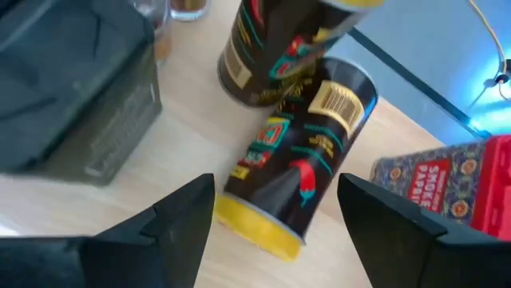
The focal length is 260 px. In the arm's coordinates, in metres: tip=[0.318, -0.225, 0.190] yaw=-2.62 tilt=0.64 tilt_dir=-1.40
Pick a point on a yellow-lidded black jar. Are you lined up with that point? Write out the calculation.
Yellow-lidded black jar: pixel (299, 176)
Spot straight below the gripper: (271, 190)
Error right in the picture ≈ 0.014 m
Error up in the picture ≈ 0.006 m
Picture right, in the arm's axes = (cos(yaw), sin(yaw)) = (cos(-2.62), sin(-2.62)) = (-0.867, -0.498)
Picture up, in the arm's axes = (-sin(yaw), cos(yaw)) = (0.498, -0.867)
Move = error right · picture right + error up · picture up = 0.014 · (-0.867, -0.498) + 0.006 · (0.498, -0.867) = (-0.009, -0.012) m
New position = tip + move = (0.318, -0.225) + (-0.009, -0.012) = (0.309, -0.237) m
Length of the move = √((-0.009)² + (-0.012)²) = 0.015 m
Lined up (within 0.02 m)? 0.015 < 0.02, so yes
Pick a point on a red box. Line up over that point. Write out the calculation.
Red box: pixel (447, 188)
Spot straight below the gripper: (271, 190)
Error right in the picture ≈ 0.089 m
Error up in the picture ≈ 0.002 m
Picture right, in the arm's axes = (cos(yaw), sin(yaw)) = (cos(-2.62), sin(-2.62)) = (-0.867, -0.498)
Picture up, in the arm's axes = (-sin(yaw), cos(yaw)) = (0.498, -0.867)
Move = error right · picture right + error up · picture up = 0.089 · (-0.867, -0.498) + 0.002 · (0.498, -0.867) = (-0.076, -0.046) m
New position = tip + move = (0.318, -0.225) + (-0.076, -0.046) = (0.242, -0.271) m
Length of the move = √((-0.076)² + (-0.046)²) = 0.089 m
Lined up already (within 0.02 m)? 0.089 ≥ 0.02, so no
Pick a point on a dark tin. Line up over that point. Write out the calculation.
Dark tin: pixel (72, 104)
Spot straight below the gripper: (271, 190)
Error right in the picture ≈ -0.068 m
Error up in the picture ≈ 0.017 m
Picture right, in the arm's axes = (cos(yaw), sin(yaw)) = (cos(-2.62), sin(-2.62)) = (-0.867, -0.498)
Picture up, in the arm's axes = (-sin(yaw), cos(yaw)) = (0.498, -0.867)
Move = error right · picture right + error up · picture up = -0.068 · (-0.867, -0.498) + 0.017 · (0.498, -0.867) = (0.067, 0.019) m
New position = tip + move = (0.318, -0.225) + (0.067, 0.019) = (0.385, -0.206) m
Length of the move = √(0.067² + 0.019²) = 0.070 m
Lined up already (within 0.02 m)? 0.070 ≥ 0.02, so no
